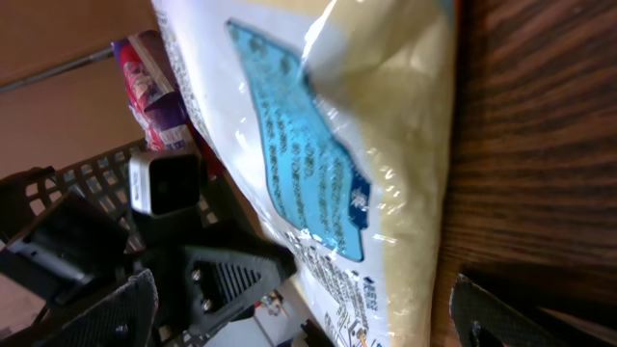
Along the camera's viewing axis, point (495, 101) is 0.06 metres out.
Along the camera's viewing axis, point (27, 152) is 0.83 metres out.
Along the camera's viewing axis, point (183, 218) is 0.23 metres out.
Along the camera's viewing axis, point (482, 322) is 0.08 metres out.
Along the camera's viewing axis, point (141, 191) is 0.21 metres out.
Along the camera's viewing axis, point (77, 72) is 0.91 metres out.
